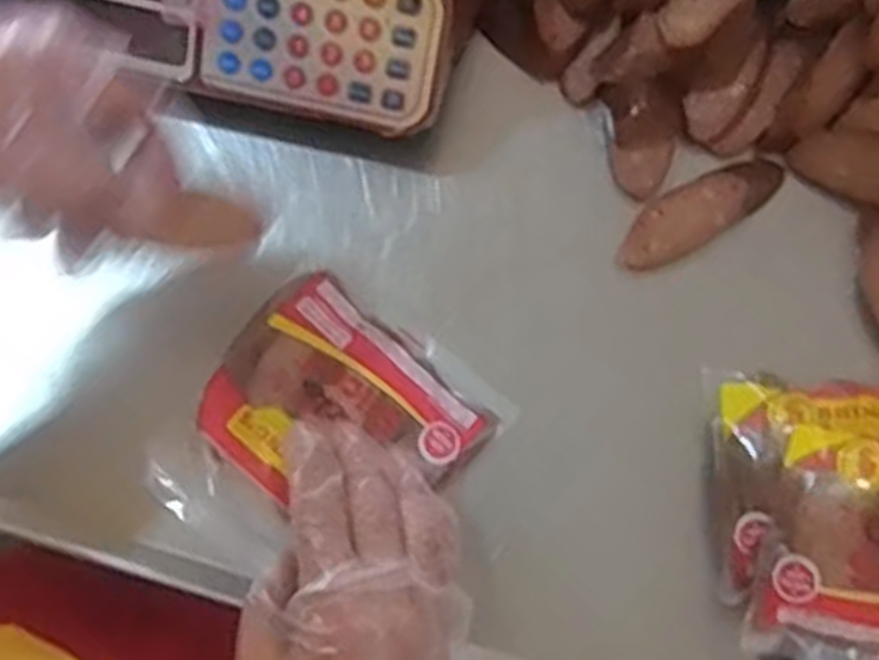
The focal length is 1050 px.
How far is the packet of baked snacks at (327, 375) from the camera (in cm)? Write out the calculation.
Edges: (405, 331), (228, 565)
True size ≈ 16.0 cm
Size in pixels = √((405 − 228)² + (565 − 331)²) = 293 px
Depth = focal length × true size / size in pixels = 1050 × 16.0 / 293 = 57.3 cm
